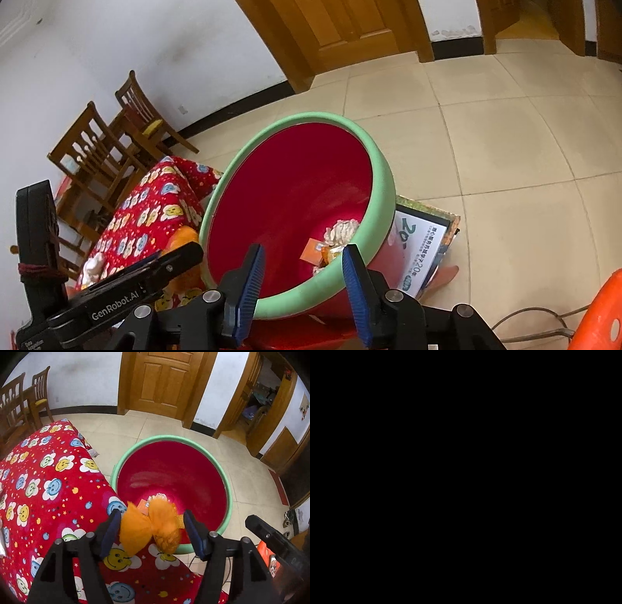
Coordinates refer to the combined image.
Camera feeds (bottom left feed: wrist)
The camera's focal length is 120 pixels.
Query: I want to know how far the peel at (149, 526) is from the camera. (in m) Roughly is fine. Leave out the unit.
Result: 0.11
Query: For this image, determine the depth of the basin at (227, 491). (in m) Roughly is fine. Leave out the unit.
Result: 0.22
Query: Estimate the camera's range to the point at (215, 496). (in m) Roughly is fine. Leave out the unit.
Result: 0.25
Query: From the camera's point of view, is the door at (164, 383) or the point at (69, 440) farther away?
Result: door at (164, 383)
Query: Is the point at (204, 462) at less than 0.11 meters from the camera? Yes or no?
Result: no
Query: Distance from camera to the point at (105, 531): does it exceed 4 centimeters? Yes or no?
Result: yes
